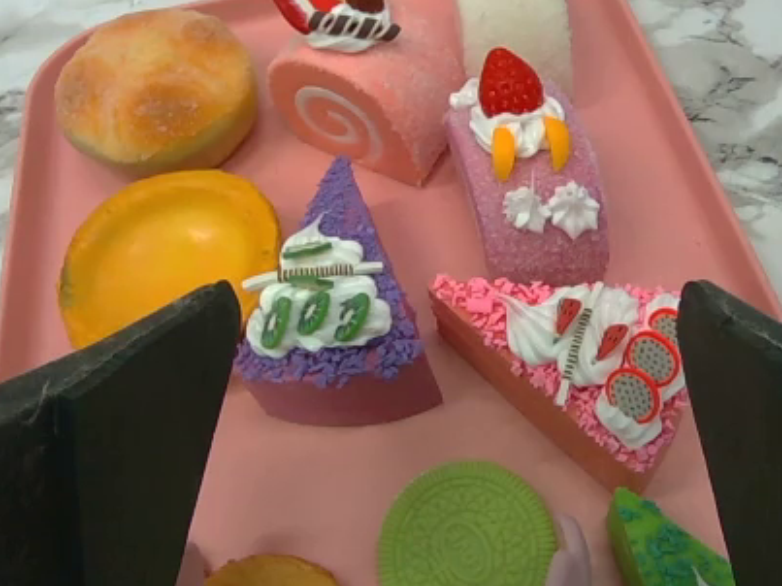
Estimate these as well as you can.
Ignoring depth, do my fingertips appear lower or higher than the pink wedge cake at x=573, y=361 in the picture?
Higher

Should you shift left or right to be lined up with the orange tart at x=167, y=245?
left

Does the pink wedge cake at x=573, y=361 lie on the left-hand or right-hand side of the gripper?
right

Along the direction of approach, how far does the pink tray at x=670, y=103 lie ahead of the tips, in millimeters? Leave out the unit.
104

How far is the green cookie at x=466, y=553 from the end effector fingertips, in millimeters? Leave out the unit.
76

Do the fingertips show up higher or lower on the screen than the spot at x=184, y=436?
Higher

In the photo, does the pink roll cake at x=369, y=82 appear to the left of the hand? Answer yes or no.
Yes

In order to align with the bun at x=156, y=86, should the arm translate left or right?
left

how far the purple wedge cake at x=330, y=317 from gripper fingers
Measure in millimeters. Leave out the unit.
51

